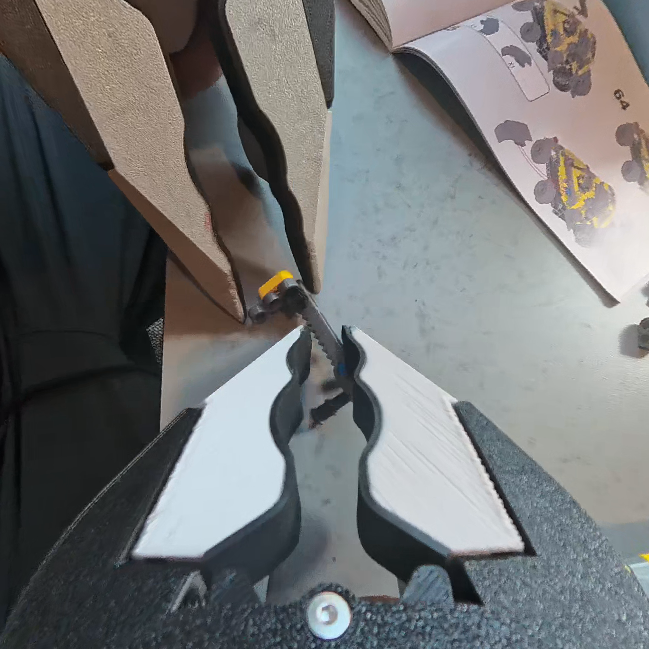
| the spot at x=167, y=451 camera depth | 80 millimetres |
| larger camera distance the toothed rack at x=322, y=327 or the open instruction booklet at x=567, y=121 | the open instruction booklet |
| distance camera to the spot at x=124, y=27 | 112 millimetres |
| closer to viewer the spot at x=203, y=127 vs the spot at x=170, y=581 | the spot at x=170, y=581 |
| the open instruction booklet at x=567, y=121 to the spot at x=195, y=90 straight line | 195 millimetres |
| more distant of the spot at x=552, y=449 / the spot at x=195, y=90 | the spot at x=195, y=90 |
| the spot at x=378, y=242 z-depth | 184 millimetres |
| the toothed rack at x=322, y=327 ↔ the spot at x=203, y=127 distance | 116 millimetres |
